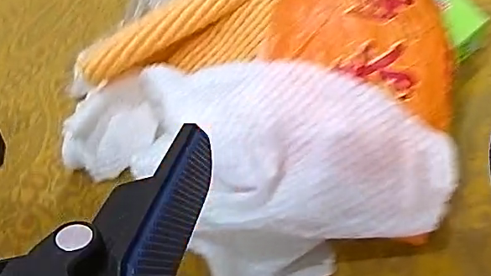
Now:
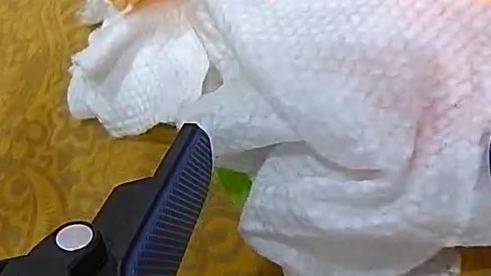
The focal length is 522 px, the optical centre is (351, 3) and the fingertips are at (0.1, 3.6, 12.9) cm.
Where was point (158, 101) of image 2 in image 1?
[126, 151]
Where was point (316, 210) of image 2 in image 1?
[213, 212]
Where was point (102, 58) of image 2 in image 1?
[86, 121]
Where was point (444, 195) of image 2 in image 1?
[293, 201]
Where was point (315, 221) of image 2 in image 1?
[213, 219]
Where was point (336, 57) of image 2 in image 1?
[226, 113]
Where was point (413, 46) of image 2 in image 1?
[275, 104]
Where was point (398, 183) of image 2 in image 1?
[265, 194]
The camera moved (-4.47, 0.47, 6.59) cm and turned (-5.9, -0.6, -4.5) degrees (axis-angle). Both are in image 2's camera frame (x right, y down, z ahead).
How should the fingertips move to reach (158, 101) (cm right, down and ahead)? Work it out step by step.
Match in image 1: (126, 151)
Lens distortion: too large to triangulate
Depth by eye ≈ 18.7 cm
Right of the camera ≈ -7.4 cm
Down from the camera ≈ 3.7 cm
Offset = (right, down, depth) − fingertips = (-7.4, 3.7, 18.7) − (0.1, 3.6, 12.9) = (-7.5, 0.1, 5.8) cm
If I closed now, would that point be between the fingertips? no
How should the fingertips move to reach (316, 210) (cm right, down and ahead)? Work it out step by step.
Match in image 1: (213, 212)
Lens distortion: too large to triangulate
Depth by eye ≈ 12.0 cm
Right of the camera ≈ -0.9 cm
Down from the camera ≈ 5.0 cm
Offset = (right, down, depth) − fingertips = (-0.9, 5.0, 12.0) − (0.1, 3.6, 12.9) = (-1.0, 1.4, -0.9) cm
If I closed now, would that point be between the fingertips? maybe
